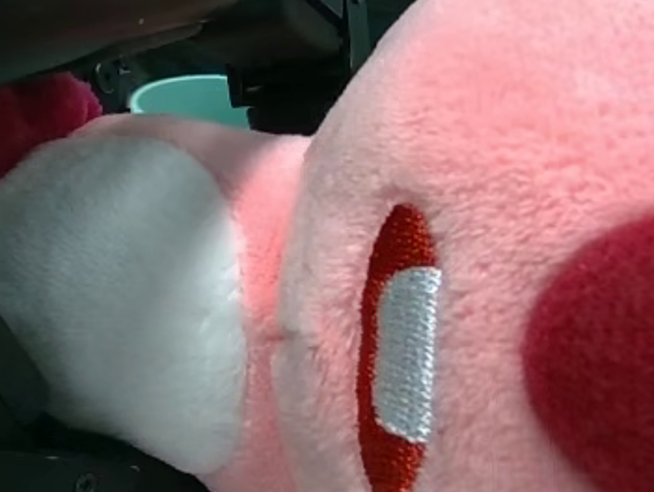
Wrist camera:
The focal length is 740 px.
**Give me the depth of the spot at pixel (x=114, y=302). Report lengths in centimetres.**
8.9 cm

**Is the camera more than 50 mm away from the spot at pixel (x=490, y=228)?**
Yes

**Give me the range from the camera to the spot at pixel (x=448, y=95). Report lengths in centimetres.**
7.2 cm

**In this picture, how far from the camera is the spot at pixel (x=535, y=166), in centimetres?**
6.7 cm

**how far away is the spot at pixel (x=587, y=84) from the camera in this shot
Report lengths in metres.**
0.068 m

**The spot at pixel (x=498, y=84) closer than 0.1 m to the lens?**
Yes

